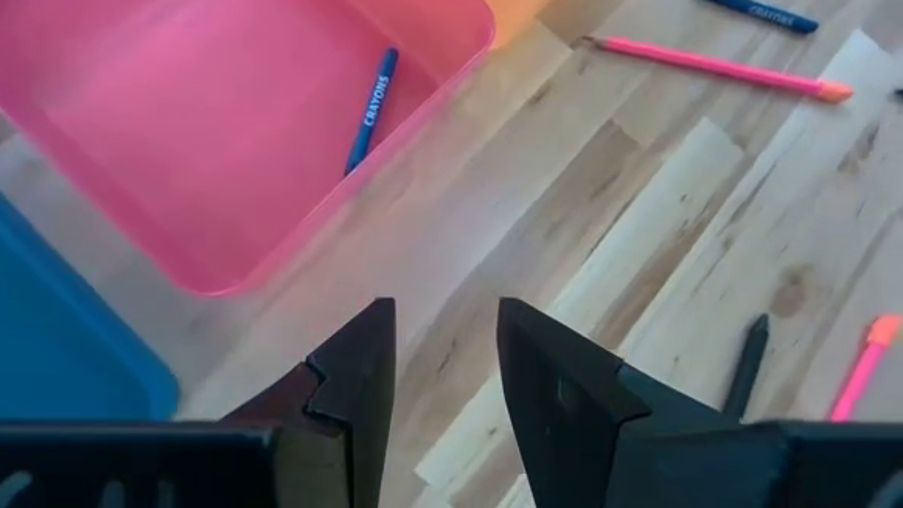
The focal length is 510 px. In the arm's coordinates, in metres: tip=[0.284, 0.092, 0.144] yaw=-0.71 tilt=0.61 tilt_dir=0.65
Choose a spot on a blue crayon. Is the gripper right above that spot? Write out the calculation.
Blue crayon: pixel (749, 6)
Spot straight below the gripper: (386, 346)
Gap right in the picture ≈ 0.243 m
Gap up in the picture ≈ 0.223 m
Picture right, in the arm's axes = (cos(yaw), sin(yaw)) = (cos(-0.71), sin(-0.71)) = (0.758, -0.652)
Picture up, in the arm's axes = (-sin(yaw), cos(yaw)) = (0.652, 0.758)
Move = gap right * picture right + gap up * picture up = 0.243 * (0.758, -0.652) + 0.223 * (0.652, 0.758) = (0.330, 0.011) m
Goal = tip + move = (0.284, 0.092) + (0.330, 0.011) = (0.614, 0.103) m
Distance to move = sqrt(0.330^2 + 0.011^2) = 0.330 m
Lined up (within 0.02 m)? 0.330 >= 0.02, so no
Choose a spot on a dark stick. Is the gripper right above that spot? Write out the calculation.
Dark stick: pixel (749, 364)
Spot straight below the gripper: (386, 346)
Gap right in the picture ≈ 0.206 m
Gap up in the picture ≈ -0.011 m
Picture right, in the arm's axes = (cos(yaw), sin(yaw)) = (cos(-0.71), sin(-0.71)) = (0.758, -0.652)
Picture up, in the arm's axes = (-sin(yaw), cos(yaw)) = (0.652, 0.758)
Move = gap right * picture right + gap up * picture up = 0.206 * (0.758, -0.652) + (-0.011) * (0.652, 0.758) = (0.149, -0.143) m
Goal = tip + move = (0.284, 0.092) + (0.149, -0.143) = (0.433, -0.051) m
Distance to move = sqrt(0.149^2 + (-0.143)^2) = 0.207 m
Lined up (within 0.02 m)? 0.207 >= 0.02, so no
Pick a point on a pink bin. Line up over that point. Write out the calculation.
Pink bin: pixel (176, 66)
Spot straight below the gripper: (386, 346)
Gap right in the picture ≈ -0.118 m
Gap up in the picture ≈ 0.150 m
Picture right, in the arm's axes = (cos(yaw), sin(yaw)) = (cos(-0.71), sin(-0.71)) = (0.758, -0.652)
Picture up, in the arm's axes = (-sin(yaw), cos(yaw)) = (0.652, 0.758)
Move = gap right * picture right + gap up * picture up = -0.118 * (0.758, -0.652) + 0.150 * (0.652, 0.758) = (0.008, 0.191) m
Goal = tip + move = (0.284, 0.092) + (0.008, 0.191) = (0.292, 0.283) m
Distance to move = sqrt(0.008^2 + 0.191^2) = 0.191 m
Lined up before moving (within 0.02 m)? 0.191 >= 0.02, so no
